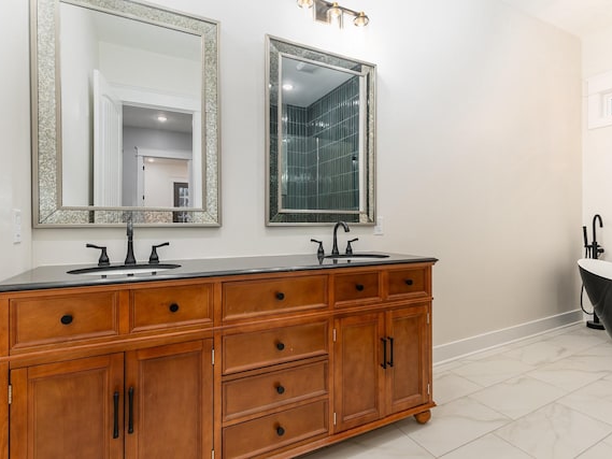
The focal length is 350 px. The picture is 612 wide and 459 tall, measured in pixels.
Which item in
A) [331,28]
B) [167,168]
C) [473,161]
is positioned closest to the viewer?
[167,168]

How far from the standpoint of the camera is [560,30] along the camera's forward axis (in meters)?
3.68

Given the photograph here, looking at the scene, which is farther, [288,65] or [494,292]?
[494,292]

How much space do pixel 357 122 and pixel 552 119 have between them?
8.16 feet

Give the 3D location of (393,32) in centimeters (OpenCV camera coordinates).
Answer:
(66, -149, 263)

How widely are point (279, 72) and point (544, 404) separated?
269 centimetres

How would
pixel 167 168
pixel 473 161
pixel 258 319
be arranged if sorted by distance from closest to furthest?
1. pixel 258 319
2. pixel 167 168
3. pixel 473 161

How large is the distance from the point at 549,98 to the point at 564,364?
2.61 metres

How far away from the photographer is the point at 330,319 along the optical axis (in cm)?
172

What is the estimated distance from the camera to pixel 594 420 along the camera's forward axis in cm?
200

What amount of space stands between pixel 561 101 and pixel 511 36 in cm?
100

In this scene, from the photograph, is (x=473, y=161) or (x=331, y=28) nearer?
(x=331, y=28)

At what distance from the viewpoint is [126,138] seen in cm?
187

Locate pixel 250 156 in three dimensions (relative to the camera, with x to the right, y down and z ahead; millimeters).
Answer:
(-339, -444, 2133)

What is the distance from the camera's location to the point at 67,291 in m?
1.23

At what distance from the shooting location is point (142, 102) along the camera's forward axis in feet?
6.23

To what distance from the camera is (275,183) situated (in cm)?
219

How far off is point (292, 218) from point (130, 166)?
0.96 meters

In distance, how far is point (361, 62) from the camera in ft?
8.15

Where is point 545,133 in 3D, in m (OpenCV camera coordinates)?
(2.47, -0.98, 3.55)

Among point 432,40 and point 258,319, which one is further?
point 432,40

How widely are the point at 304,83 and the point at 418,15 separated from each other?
124 centimetres

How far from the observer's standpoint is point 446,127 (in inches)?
114
